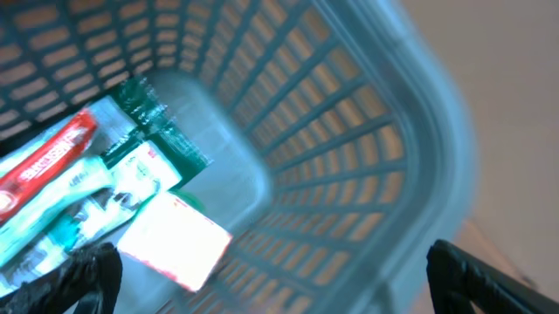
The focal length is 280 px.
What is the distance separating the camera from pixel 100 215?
0.290m

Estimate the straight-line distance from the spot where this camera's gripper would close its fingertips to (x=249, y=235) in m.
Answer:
0.223

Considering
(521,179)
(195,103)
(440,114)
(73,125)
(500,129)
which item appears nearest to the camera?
(440,114)

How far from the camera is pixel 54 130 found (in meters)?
0.286

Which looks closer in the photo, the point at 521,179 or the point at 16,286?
the point at 16,286

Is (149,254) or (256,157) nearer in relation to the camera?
(149,254)

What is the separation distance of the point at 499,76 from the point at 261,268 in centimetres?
37.4

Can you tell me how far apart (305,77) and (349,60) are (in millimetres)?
50

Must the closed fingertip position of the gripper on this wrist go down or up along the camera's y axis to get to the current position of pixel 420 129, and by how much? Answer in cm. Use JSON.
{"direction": "up", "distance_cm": 5.3}

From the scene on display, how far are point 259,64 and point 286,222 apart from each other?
0.157 meters

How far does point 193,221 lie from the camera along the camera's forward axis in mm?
234

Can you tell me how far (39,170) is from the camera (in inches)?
10.00

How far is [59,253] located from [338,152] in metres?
0.281

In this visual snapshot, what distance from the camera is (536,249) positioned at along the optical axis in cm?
51.0

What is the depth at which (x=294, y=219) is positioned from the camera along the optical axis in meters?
0.270

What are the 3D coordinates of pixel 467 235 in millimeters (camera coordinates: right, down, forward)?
(365, 152, 547)

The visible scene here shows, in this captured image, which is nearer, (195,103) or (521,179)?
(195,103)

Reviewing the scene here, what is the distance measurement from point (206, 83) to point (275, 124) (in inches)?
4.45

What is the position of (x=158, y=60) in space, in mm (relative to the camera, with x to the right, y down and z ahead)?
(-145, -116, 335)

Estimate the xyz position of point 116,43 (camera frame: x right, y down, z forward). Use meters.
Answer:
(-0.158, -0.111, 0.272)

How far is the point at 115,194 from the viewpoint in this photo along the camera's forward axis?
300 millimetres

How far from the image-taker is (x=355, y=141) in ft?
0.781

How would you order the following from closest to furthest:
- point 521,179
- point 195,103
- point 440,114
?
point 440,114 → point 195,103 → point 521,179

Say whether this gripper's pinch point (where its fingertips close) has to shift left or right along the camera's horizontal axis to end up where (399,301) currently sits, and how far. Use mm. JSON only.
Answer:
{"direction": "right", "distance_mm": 58}

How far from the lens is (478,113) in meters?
0.407

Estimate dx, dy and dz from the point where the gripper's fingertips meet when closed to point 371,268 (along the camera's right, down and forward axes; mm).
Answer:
(49, 25, 54)

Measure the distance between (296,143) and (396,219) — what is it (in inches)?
6.01
